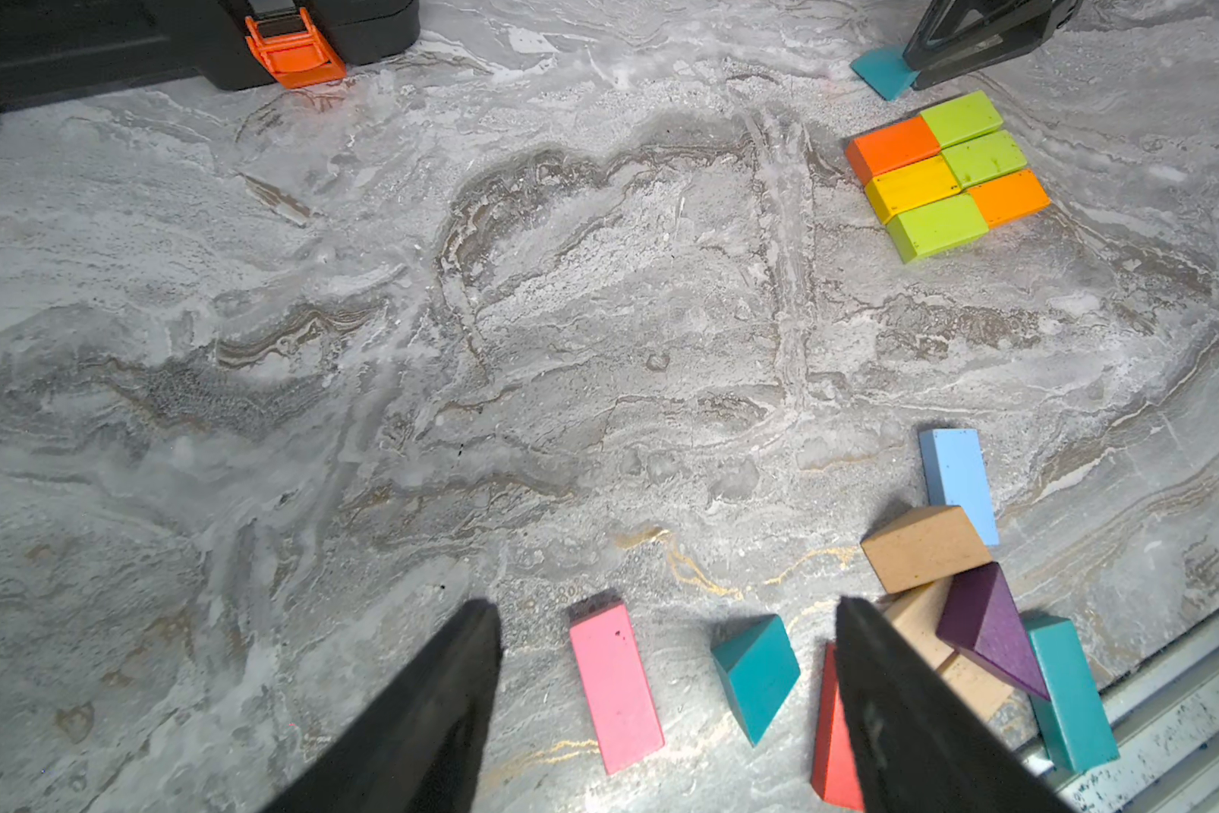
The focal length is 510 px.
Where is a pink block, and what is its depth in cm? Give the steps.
Location: (602, 636)
Endpoints: (586, 697), (646, 680)
Apparent size = √((646 − 586)² + (697 − 680)²) = 62 px
Actual size ≈ 2.9 cm
Depth = focal length × actual size ÷ apparent size = 510 × 2.9 ÷ 62 = 23.9 cm
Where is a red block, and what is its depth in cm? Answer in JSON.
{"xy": [835, 772], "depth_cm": 24.3}
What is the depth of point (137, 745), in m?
0.223
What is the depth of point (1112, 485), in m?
0.315
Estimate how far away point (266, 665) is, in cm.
23.7
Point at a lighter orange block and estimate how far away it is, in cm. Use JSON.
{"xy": [1012, 196], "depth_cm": 35.1}
